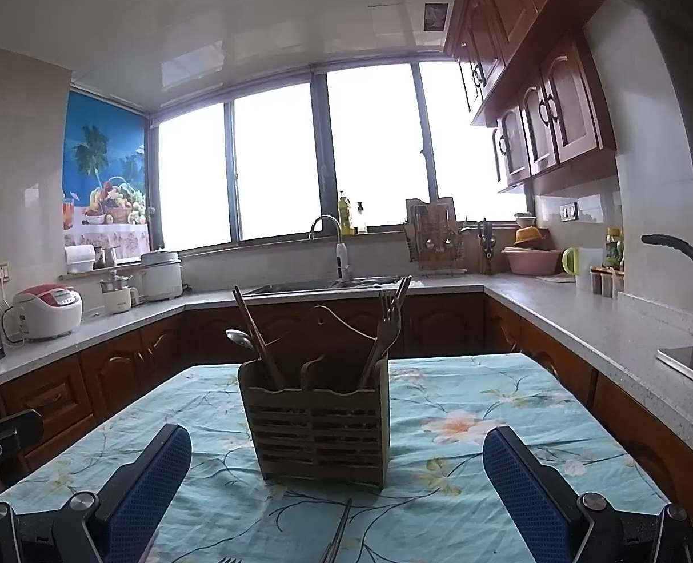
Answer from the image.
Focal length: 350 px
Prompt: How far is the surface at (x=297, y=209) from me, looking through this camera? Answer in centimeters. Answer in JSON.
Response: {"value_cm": 207.6}

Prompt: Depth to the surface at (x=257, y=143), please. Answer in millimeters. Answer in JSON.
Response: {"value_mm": 2079}

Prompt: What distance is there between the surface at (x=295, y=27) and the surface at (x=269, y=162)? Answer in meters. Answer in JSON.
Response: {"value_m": 0.872}

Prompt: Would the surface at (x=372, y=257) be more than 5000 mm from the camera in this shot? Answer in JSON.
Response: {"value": false}

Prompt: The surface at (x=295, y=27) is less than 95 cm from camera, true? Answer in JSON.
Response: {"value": false}

